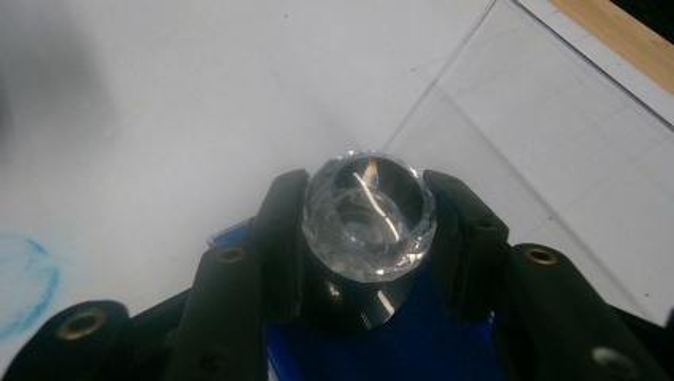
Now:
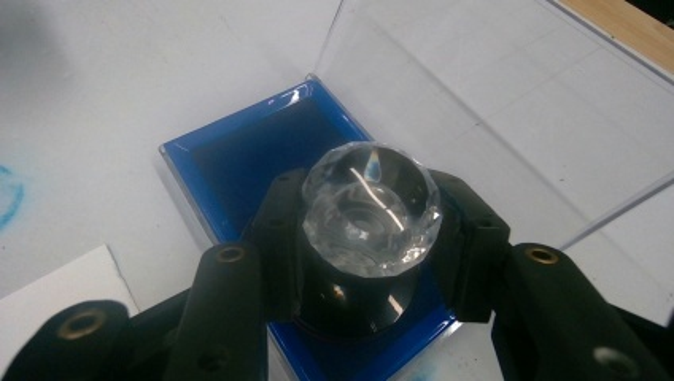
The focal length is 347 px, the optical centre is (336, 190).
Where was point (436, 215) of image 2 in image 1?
moved
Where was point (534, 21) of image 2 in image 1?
[608, 91]
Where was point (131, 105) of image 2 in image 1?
[175, 175]
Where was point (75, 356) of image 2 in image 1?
on the gripper
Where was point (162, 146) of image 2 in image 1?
[211, 237]
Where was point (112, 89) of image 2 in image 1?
[156, 154]
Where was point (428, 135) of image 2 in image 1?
hidden
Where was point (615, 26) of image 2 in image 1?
out of view
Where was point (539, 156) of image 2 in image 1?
[620, 261]
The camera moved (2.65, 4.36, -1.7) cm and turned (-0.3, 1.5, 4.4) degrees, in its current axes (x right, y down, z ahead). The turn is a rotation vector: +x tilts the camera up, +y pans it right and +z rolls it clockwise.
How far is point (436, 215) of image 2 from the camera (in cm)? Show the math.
Match in image 1: it moved, so can't triangulate
Depth by eye: about 8.9 cm
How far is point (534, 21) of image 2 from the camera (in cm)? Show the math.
Match in image 1: (608, 91)
Lens distortion: small
Corrected for the turn = (608, 91) rotated by (0.3, -1.5, -4.4) degrees = (586, 71)
Parallax in x = 586 - 534 = 52 px
Pixels from centre = 586 - 336 = 250 px
Depth = (focal length * move right - pixels from centre * move ahead) / parallax = (347 * 2.65 - 250 * (-1.7)) / 52 = (919.55 - (-425)) / 52 = 1344.55 / 52 = 25.9 cm
